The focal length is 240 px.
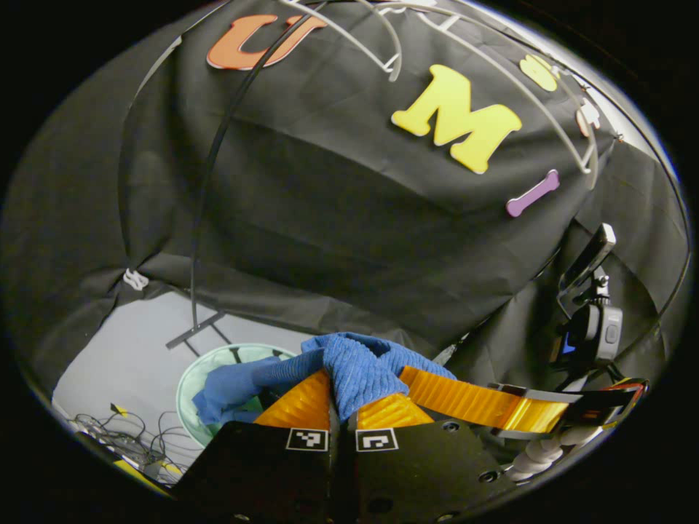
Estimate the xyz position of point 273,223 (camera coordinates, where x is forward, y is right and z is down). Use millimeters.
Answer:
(667, -229, -131)

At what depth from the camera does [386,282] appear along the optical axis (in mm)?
850

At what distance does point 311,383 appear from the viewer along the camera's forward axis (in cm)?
11.1

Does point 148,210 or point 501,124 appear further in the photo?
point 148,210

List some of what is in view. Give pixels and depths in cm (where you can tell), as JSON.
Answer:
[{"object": "grey floor", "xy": [113, 356]}, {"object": "pale green laundry hamper", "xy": [198, 369]}, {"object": "blue ribbed garment", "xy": [346, 367], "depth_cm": 11.6}, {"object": "black rail", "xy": [212, 160]}]

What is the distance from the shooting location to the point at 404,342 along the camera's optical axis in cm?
100.3

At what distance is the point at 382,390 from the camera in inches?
3.98

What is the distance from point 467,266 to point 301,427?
0.837 metres

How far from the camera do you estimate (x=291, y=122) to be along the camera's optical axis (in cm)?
46.2

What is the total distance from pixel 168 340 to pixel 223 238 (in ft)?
1.492

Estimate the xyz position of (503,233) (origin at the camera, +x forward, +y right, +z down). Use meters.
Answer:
(0.668, 0.528, -0.112)

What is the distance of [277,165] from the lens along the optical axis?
0.544m

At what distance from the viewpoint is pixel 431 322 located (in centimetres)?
96.3

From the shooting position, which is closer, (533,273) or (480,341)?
(533,273)

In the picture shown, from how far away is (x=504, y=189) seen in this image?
0.575m

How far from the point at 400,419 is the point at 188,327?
85.8 centimetres

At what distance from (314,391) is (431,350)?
3.710 ft

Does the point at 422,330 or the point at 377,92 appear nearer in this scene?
the point at 377,92
